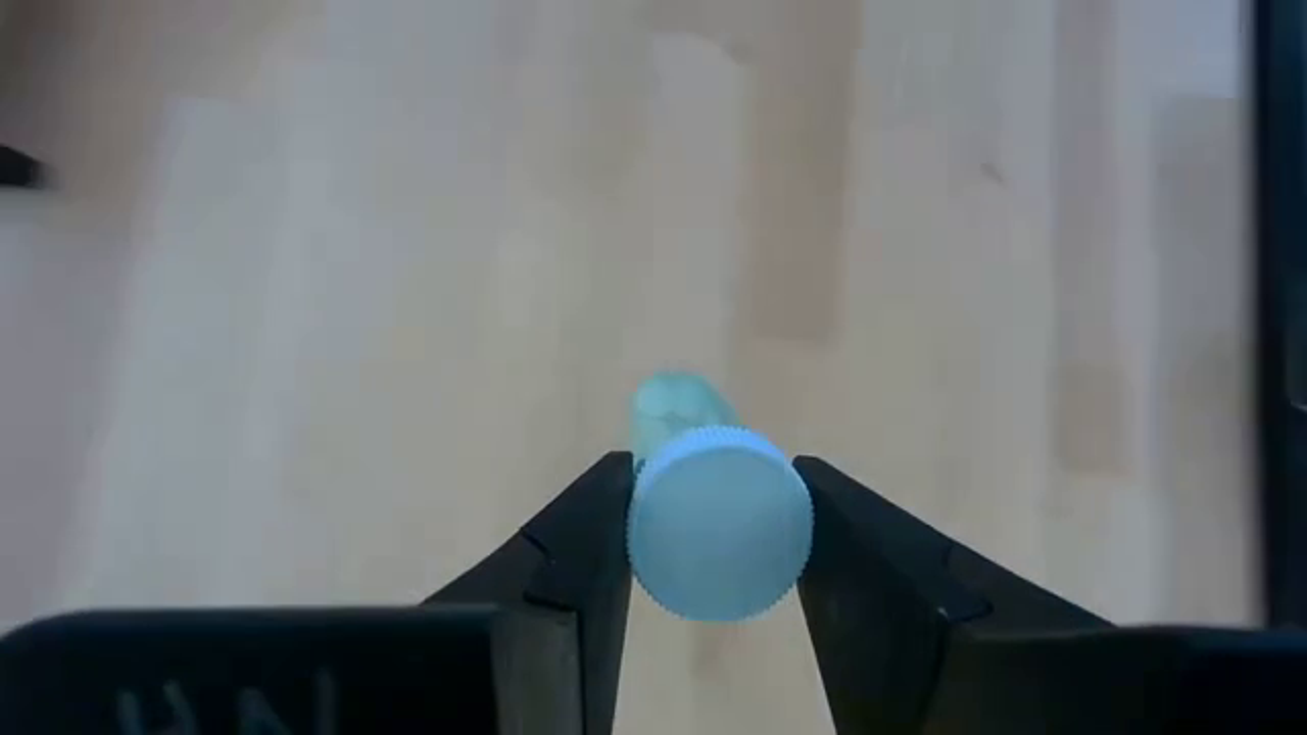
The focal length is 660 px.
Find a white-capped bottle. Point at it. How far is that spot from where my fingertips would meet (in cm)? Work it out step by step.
Where the fingertips would meet: pixel (721, 488), depth ≈ 11.0 cm
White-capped bottle: pixel (713, 523), depth ≈ 8.9 cm
Forward = object depth − fingertip depth = 8.9 − 11.0 = -2.1 cm
Right of the fingertips ≈ -0.3 cm
Down from the fingertips ≈ 0.1 cm
Straight-line distance = √(forward² + right² + down²) = √((-2.1)² + (-0.3)² + 0.1²) = 2.1 cm
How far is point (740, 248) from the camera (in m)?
0.276
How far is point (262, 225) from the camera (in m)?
0.263
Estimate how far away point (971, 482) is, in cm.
27.1
